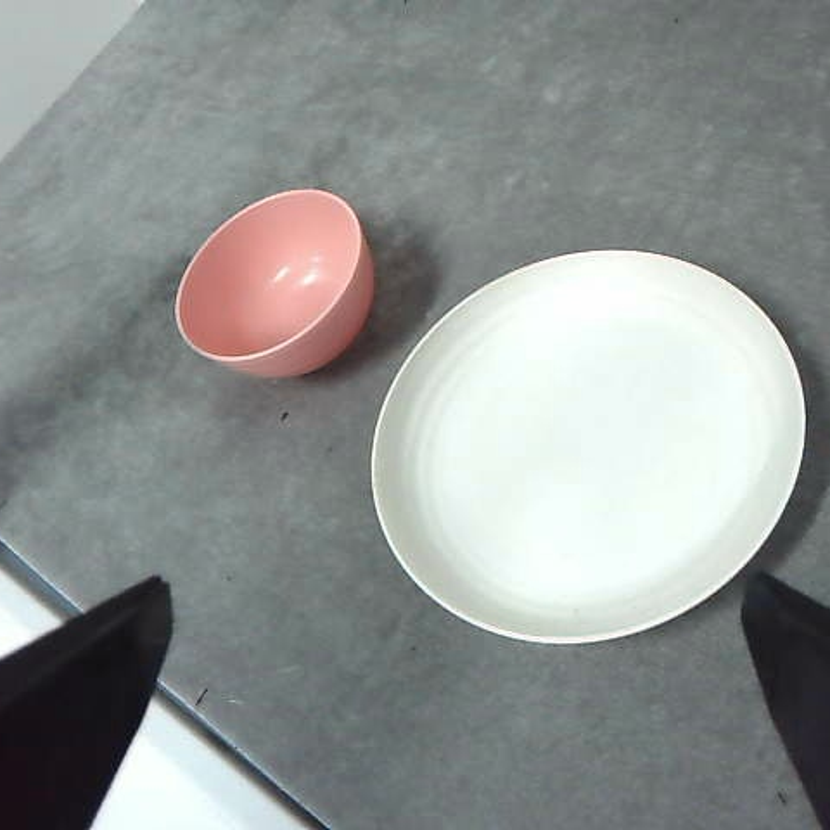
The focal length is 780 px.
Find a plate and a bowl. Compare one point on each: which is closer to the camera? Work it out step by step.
Plate: pixel (590, 441), depth: about 37.7 cm
Bowl: pixel (274, 282), depth: about 50.0 cm
Comparison: 37.7 < 50.0
Closer: plate
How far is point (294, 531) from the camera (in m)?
0.418
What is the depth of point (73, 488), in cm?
49.5
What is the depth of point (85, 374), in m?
0.547
